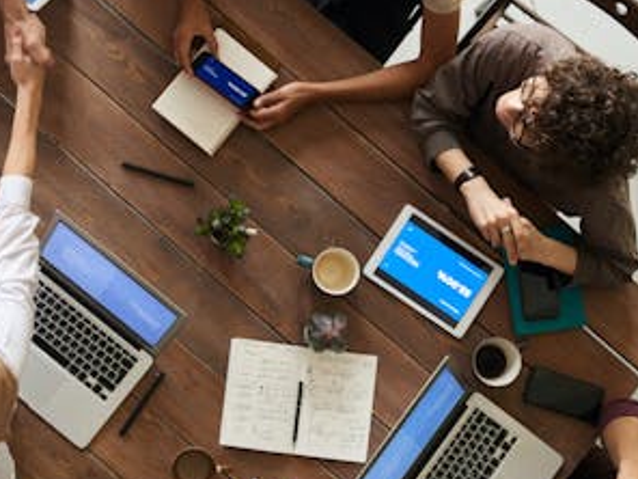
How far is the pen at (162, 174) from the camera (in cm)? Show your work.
Edges: (120, 164), (195, 185)
True size across the view ≈ 16.5 cm
Size in pixels = sqrt((195 - 120)^2 + (185 - 164)^2) = 78 px
Focal length ≈ 1010 px
Distance = focal length * true size / size in pixels = 1010 * 16.5 / 78 = 213.7 cm
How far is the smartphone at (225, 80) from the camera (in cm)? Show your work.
Edges: (194, 57), (253, 103)
True size across the view ≈ 16.1 cm
Size in pixels = sqrt((253 - 194)^2 + (103 - 57)^2) = 75 px
Distance = focal length * true size / size in pixels = 1010 * 16.1 / 75 = 216.8 cm
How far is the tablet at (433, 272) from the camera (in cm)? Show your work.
Edges: (382, 237), (484, 306)
True size across the view ≈ 26.3 cm
Size in pixels = sqrt((484 - 382)^2 + (306 - 237)^2) = 123 px
Distance = focal length * true size / size in pixels = 1010 * 26.3 / 123 = 216.0 cm
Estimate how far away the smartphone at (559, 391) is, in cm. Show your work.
Edges: (525, 382), (603, 407)
True size across the view ≈ 17.2 cm
Size in pixels = sqrt((603 - 525)^2 + (407 - 382)^2) = 82 px
Distance = focal length * true size / size in pixels = 1010 * 17.2 / 82 = 211.9 cm
